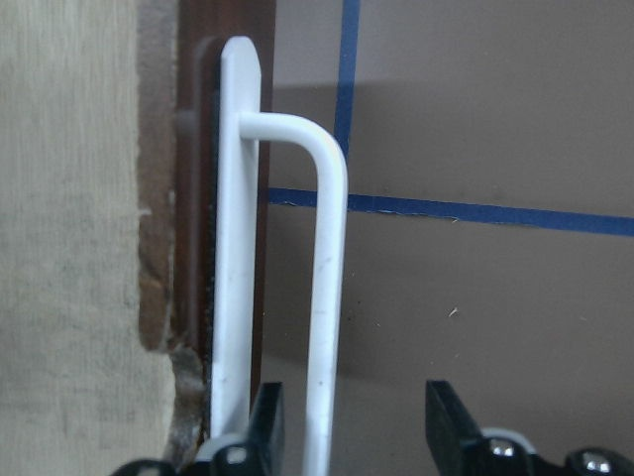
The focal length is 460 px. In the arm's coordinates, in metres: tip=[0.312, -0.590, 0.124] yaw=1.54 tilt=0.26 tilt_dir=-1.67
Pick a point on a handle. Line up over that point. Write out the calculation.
Handle: pixel (245, 126)
Spot straight below the gripper: (391, 319)
Gap right in the picture ~ -0.026 m
Gap up in the picture ~ 0.094 m
Picture right, in the arm's axes = (cos(yaw), sin(yaw)) = (cos(1.54), sin(1.54)) = (0.031, 1.000)
Picture up, in the arm's axes = (-sin(yaw), cos(yaw)) = (-1.000, 0.031)
Move = gap right * picture right + gap up * picture up = -0.026 * (0.031, 1.000) + 0.094 * (-1.000, 0.031) = (-0.095, -0.023) m
Target = tip + move = (0.312, -0.590) + (-0.095, -0.023) = (0.217, -0.613) m
Length of the move = sqrt((-0.095)**2 + (-0.023)**2) = 0.098 m
Already lined up (within 0.02 m)? 0.098 >= 0.02, so no
